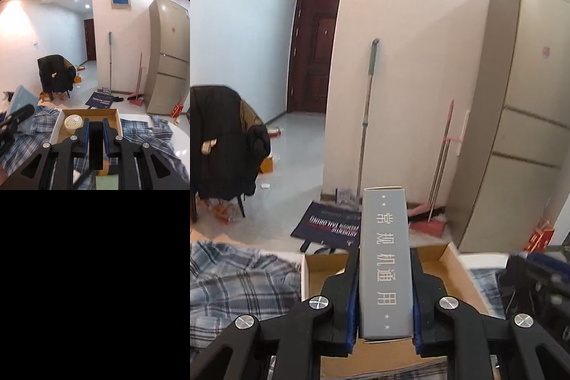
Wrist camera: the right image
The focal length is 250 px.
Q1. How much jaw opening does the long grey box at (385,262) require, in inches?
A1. Probably around 0.8 inches.

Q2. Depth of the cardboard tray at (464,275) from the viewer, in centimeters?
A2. The camera is 35.3 centimeters from the cardboard tray at (464,275).

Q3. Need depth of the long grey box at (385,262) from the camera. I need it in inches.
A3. Depth: 3.6 inches.

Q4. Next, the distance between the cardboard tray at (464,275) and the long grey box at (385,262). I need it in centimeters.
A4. It comes to 30.8 centimeters.

